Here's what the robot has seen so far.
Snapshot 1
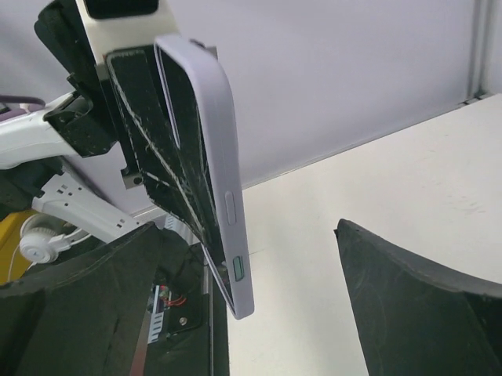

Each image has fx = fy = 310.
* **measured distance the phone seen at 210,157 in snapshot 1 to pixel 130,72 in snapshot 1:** 4.1 in
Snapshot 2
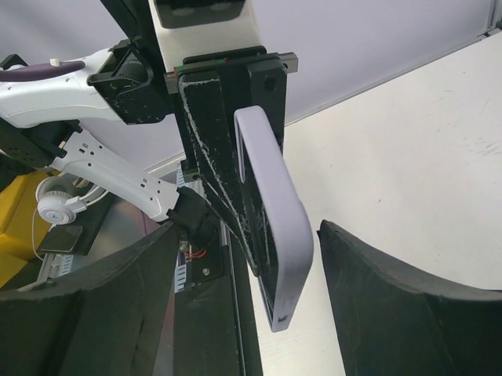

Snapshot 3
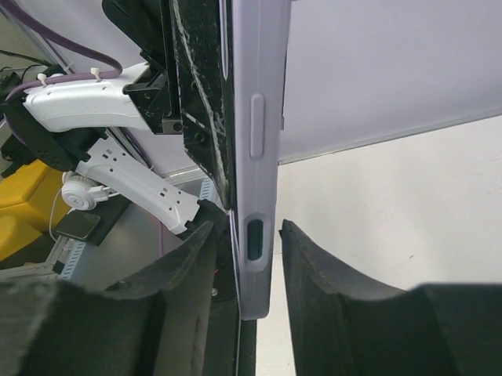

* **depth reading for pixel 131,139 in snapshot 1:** 8.0 in
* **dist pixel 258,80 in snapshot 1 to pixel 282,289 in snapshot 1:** 18.0 in
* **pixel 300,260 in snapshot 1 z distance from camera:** 23.0 in
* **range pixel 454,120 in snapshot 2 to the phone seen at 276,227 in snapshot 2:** 24.9 in
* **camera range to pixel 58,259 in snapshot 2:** 33.7 in
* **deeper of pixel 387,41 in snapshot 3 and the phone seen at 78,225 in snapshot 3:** the phone seen at 78,225 in snapshot 3
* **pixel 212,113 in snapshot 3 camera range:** 5.5 in
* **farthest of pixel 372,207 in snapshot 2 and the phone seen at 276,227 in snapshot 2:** pixel 372,207 in snapshot 2
